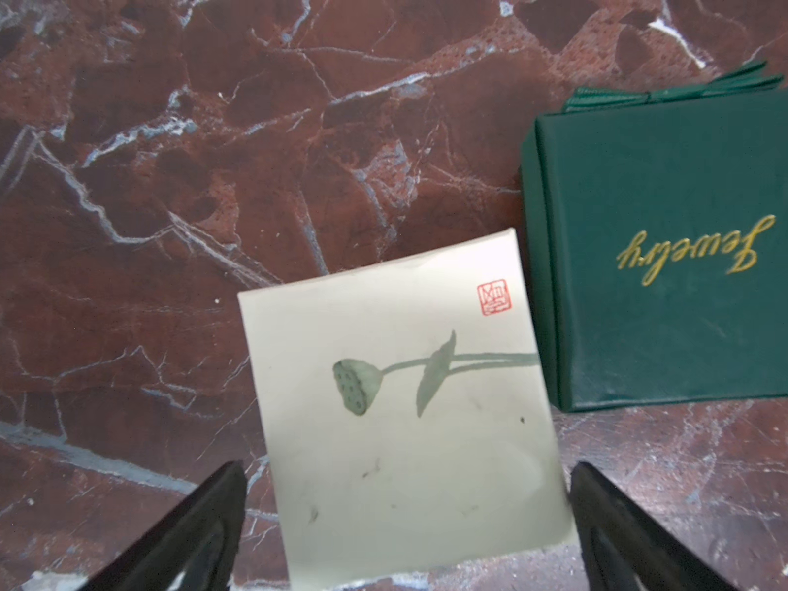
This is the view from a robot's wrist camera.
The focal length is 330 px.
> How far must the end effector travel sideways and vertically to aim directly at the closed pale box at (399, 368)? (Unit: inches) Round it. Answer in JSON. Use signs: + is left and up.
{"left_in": 0, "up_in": 1}
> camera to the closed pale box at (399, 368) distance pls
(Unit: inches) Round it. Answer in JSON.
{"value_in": 4}
